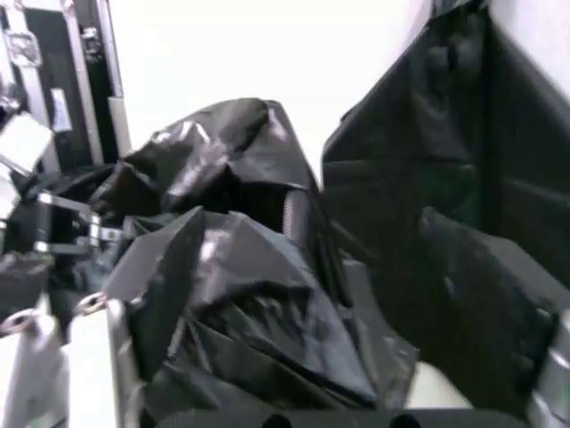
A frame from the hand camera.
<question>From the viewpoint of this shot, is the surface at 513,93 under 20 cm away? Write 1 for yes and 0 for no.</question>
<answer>0</answer>
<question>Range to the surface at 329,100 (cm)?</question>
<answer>Roughly 44.0 cm.</answer>
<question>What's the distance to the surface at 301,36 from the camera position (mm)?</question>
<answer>Roughly 443 mm.</answer>
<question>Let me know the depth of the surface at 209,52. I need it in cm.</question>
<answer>Roughly 55.8 cm.</answer>
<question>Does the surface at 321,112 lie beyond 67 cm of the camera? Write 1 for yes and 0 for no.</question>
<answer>0</answer>
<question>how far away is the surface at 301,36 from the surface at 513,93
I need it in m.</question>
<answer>Roughly 0.282 m.</answer>
